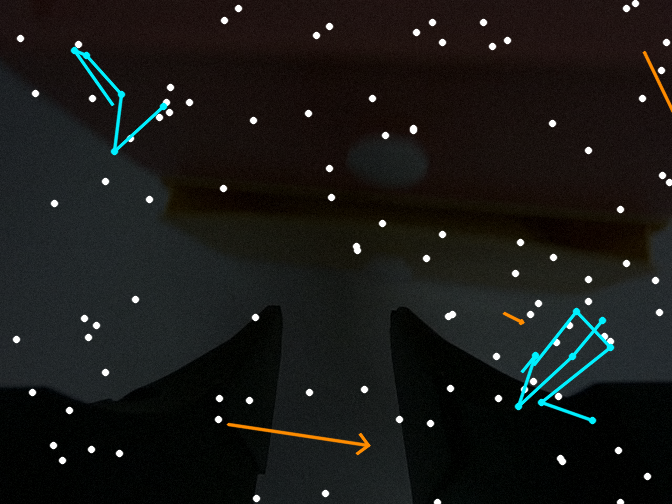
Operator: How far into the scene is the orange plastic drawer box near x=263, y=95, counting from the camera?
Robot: Around 95 mm.
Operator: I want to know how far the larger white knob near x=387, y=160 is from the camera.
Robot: That's 102 mm.
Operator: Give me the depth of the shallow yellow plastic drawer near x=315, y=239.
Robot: 166 mm from the camera.
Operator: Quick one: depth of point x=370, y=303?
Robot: Around 215 mm.
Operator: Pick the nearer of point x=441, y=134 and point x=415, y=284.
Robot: Point x=441, y=134 is in front.
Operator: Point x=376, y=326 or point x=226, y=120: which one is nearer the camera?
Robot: Point x=226, y=120, it seems.
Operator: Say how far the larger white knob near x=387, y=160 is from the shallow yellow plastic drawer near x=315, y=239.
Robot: Roughly 70 mm in a straight line.
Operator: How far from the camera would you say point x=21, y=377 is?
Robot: Approximately 226 mm.
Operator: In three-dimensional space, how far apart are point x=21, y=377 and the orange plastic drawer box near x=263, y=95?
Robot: The distance is about 232 mm.
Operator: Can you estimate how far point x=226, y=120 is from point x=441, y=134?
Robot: About 55 mm, straight-line.
